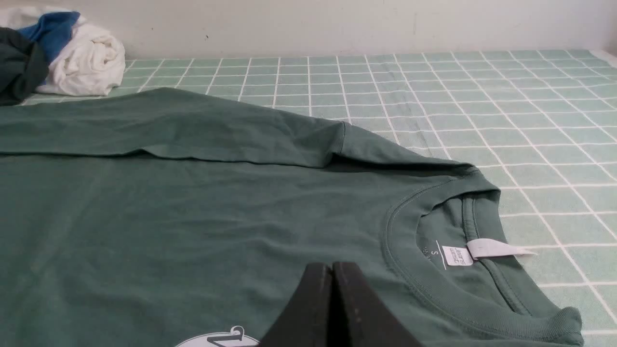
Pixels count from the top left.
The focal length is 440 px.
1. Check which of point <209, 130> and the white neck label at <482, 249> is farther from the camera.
Point <209, 130>
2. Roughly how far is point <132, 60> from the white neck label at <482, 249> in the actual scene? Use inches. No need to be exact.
26in
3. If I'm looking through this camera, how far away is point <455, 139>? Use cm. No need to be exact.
50cm
